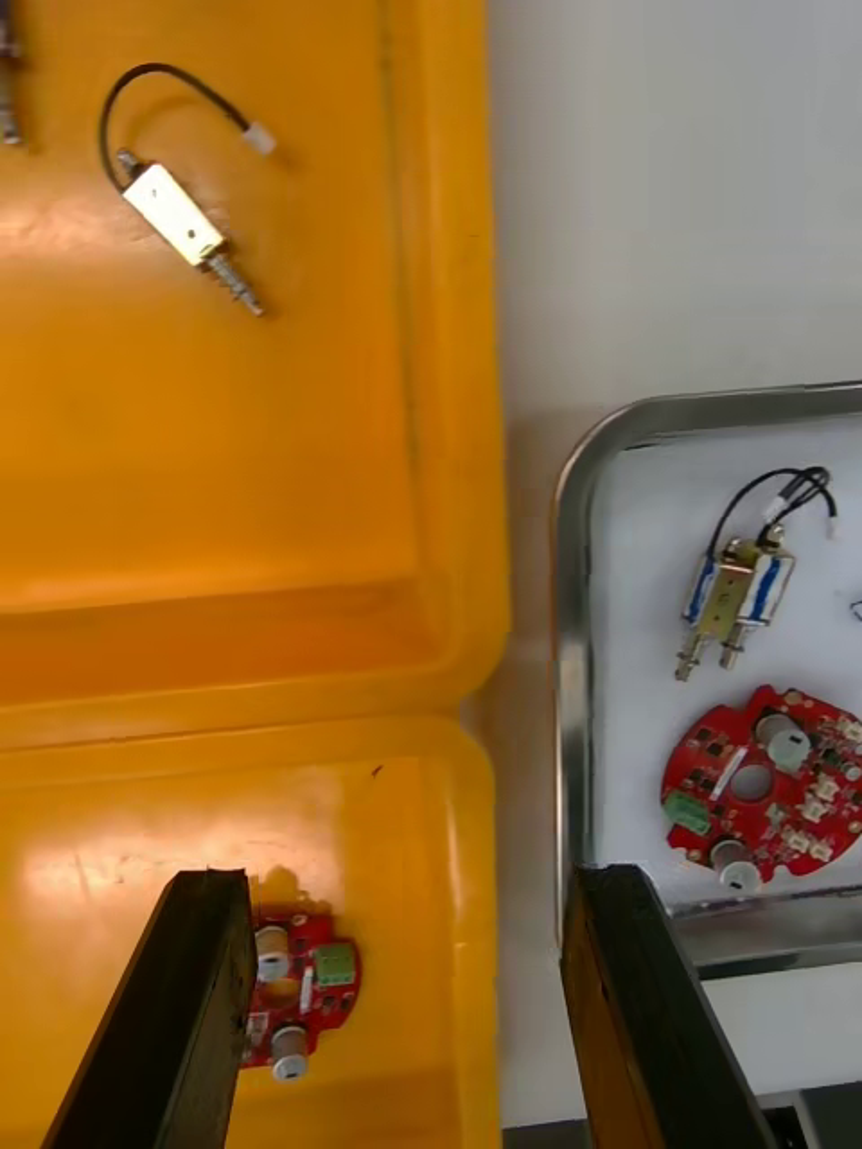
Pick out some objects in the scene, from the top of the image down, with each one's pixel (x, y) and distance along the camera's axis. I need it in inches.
1. yellow plastic tray: [212, 514], 10.3 in
2. red circuit board: [810, 817], 11.7 in
3. yellow plastic tray: [385, 823], 12.1 in
4. silver metal tray: [728, 938], 12.6 in
5. red circuit board: [302, 999], 12.8 in

